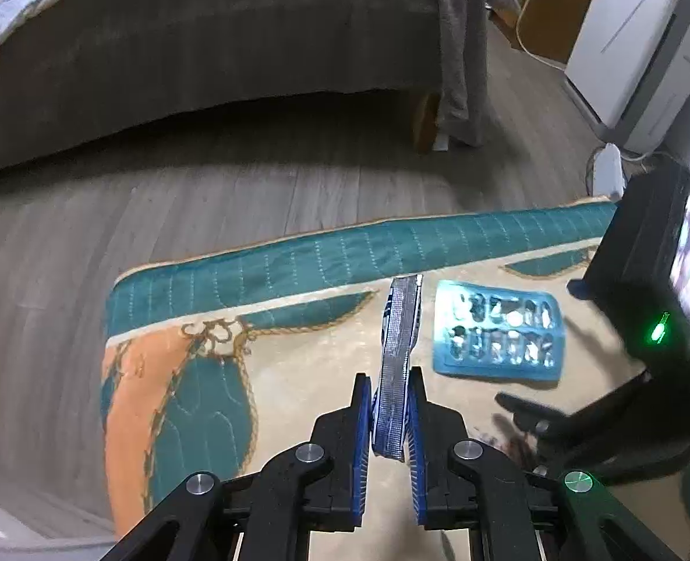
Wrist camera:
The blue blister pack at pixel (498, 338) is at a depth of 22.8 centimeters.
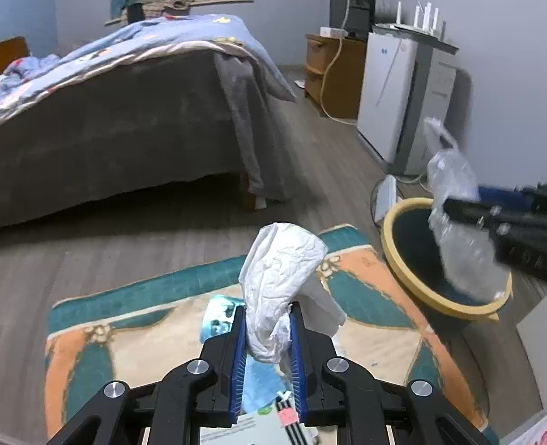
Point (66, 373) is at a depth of 23.7 centimeters.
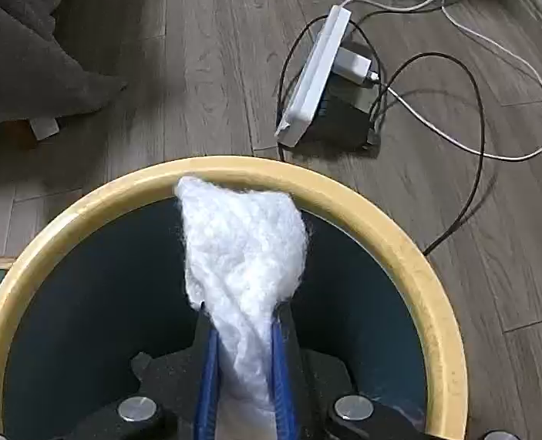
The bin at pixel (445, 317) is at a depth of 21.1 centimeters.
